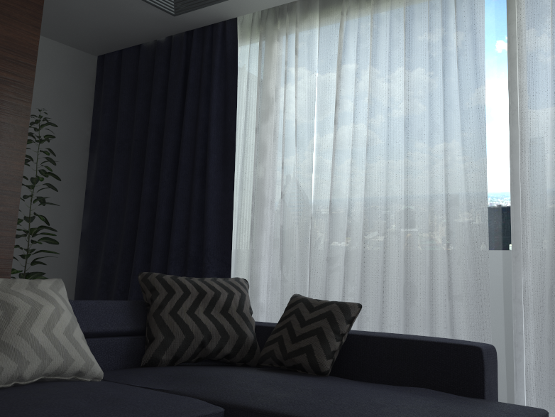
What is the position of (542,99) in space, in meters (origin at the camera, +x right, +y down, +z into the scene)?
(1.34, -0.55, 3.11)

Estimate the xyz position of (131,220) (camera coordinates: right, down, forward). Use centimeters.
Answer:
(-111, 9, 481)

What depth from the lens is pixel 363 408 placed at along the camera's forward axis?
2.11 meters

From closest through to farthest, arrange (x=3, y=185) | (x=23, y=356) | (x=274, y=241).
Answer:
(x=23, y=356)
(x=3, y=185)
(x=274, y=241)

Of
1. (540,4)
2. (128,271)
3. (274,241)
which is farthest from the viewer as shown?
(128,271)

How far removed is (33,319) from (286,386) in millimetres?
966

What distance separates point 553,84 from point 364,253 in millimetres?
1357

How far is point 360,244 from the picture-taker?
12.2 feet

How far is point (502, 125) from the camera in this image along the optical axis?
11.0 ft

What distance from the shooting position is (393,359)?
2765 millimetres

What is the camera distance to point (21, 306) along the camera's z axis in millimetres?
2356

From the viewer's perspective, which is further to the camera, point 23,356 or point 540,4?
point 540,4

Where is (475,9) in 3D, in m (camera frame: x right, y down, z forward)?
(1.10, -1.10, 3.40)

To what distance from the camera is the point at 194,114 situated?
4.56 metres

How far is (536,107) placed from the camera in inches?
122

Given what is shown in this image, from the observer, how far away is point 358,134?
379 cm

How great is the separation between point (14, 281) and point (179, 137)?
234 centimetres

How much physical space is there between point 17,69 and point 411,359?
2686 millimetres

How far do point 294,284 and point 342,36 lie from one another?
1.58 meters

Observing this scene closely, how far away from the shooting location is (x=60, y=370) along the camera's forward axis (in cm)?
236

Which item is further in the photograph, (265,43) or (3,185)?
(265,43)

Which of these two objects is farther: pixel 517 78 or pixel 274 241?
pixel 274 241

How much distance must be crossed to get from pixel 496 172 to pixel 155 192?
2.52 m
